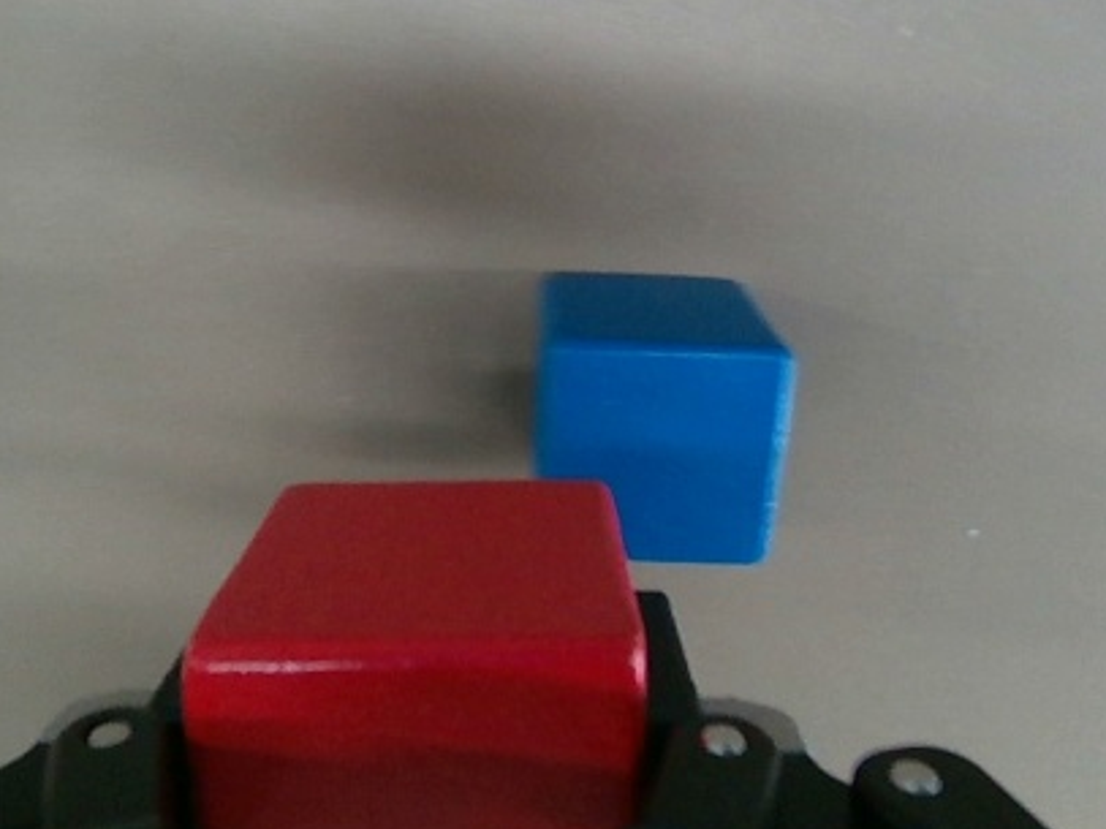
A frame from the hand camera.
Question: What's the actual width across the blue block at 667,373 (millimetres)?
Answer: ~51 mm.

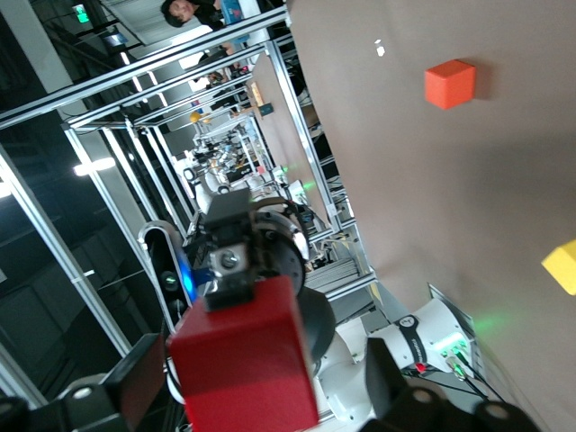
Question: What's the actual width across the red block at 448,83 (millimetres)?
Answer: ~69 mm.

